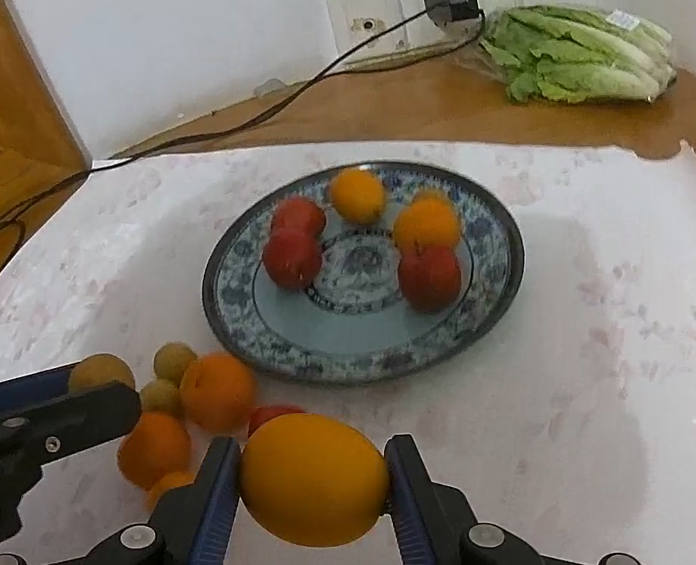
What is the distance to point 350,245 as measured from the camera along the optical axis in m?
0.278

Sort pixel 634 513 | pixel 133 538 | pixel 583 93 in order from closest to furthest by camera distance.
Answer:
pixel 133 538
pixel 634 513
pixel 583 93

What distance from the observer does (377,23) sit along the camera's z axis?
0.505 metres

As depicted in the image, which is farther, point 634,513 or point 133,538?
point 634,513

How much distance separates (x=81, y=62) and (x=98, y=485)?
0.459 meters

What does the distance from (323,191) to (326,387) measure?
0.157 m

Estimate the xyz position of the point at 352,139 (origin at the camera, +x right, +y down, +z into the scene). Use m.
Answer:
(0.005, -0.125, 0.396)

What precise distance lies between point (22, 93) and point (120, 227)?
0.814ft

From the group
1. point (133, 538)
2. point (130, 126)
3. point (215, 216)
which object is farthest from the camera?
point (130, 126)

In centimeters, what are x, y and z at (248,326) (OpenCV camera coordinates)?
(-5.2, 2.3, 23.8)

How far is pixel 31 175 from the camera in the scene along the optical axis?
1.514ft

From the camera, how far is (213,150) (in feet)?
1.442

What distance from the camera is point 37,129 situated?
1.429ft

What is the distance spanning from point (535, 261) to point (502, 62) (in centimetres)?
27.4

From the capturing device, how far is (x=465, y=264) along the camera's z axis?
24.9 cm

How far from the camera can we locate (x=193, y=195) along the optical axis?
37.1cm

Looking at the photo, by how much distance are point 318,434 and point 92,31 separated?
516 mm

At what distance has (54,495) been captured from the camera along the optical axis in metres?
0.190

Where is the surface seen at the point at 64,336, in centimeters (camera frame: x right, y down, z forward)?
(-19.3, 3.3, 27.5)

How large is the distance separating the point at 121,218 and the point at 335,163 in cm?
18.9

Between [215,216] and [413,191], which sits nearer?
[413,191]

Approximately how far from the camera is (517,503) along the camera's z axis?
15.9cm
